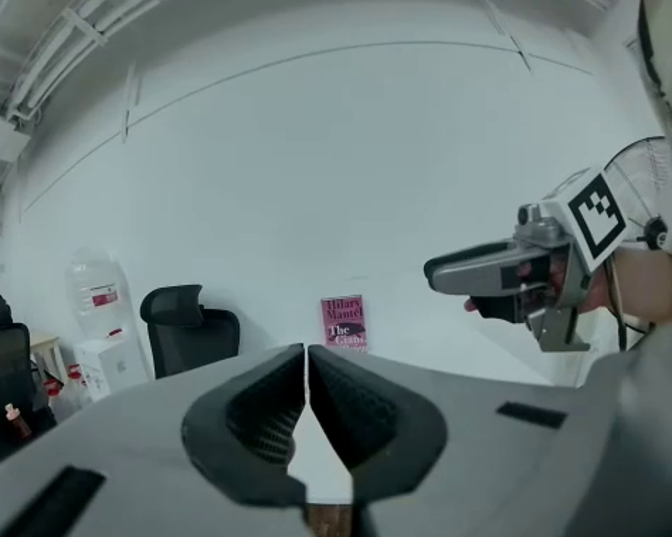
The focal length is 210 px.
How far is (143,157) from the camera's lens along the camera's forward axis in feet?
2.690

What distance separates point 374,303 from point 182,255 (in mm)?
925

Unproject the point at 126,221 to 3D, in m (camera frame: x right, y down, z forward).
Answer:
(-1.212, -0.237, 0.880)

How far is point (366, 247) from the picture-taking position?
84.8 centimetres

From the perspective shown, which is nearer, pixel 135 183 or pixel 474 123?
pixel 474 123

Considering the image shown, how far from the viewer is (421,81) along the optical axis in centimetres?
73.0

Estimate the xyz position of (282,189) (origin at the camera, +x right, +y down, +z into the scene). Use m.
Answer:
(-0.217, -0.329, 0.826)

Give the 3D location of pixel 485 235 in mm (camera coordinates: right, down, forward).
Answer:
(632, -119, 822)

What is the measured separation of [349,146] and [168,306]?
0.996 meters

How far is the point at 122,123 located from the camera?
779 mm

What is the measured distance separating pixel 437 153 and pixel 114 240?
1823 millimetres

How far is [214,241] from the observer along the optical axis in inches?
34.21

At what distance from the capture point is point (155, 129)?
0.791 m

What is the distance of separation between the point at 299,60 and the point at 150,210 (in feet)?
3.629

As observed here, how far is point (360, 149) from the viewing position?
2.600ft

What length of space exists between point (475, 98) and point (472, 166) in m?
0.351

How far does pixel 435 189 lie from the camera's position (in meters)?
0.806

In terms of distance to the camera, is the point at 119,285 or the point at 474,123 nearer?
the point at 474,123

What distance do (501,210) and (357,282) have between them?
2.276 feet

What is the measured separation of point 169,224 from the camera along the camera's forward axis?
2.851 feet
